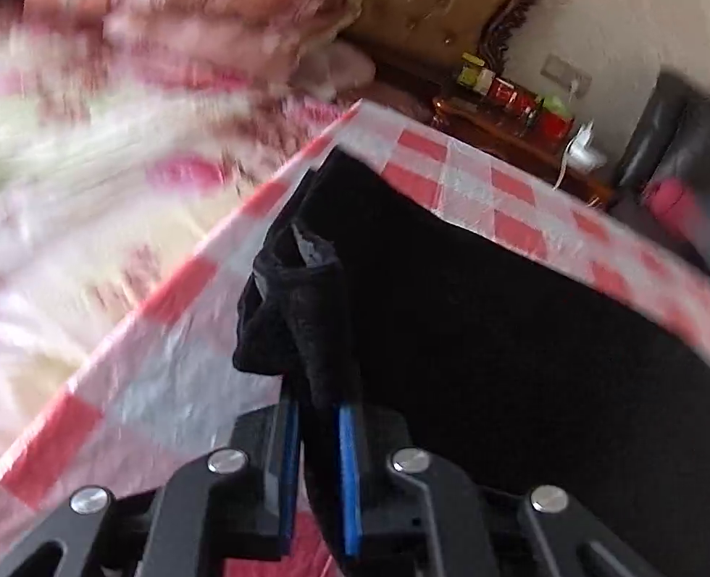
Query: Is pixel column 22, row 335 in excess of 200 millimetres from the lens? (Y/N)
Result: Y.
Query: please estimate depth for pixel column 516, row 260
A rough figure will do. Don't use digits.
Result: Three hundred forty millimetres.
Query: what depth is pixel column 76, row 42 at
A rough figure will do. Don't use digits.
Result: One thousand thirty millimetres.
